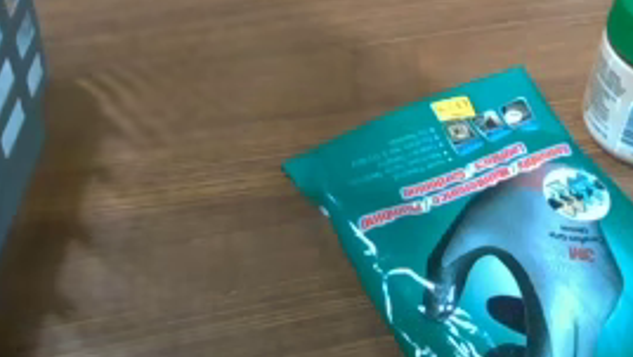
What's the depth to the point at x=79, y=225 (cm)?

36.2 cm.

What's the depth to the point at x=109, y=131 (cm)?

40.1 cm.

Does the camera see the point at x=268, y=303 from a shorter distance than the point at x=589, y=105? Return a boolean.

True

Guess how far the point at x=187, y=296 is from the lens. Give it in cm.

33.5 cm.

Could you estimate how far the point at x=239, y=171 is from the camera (cm)?

38.0 cm.

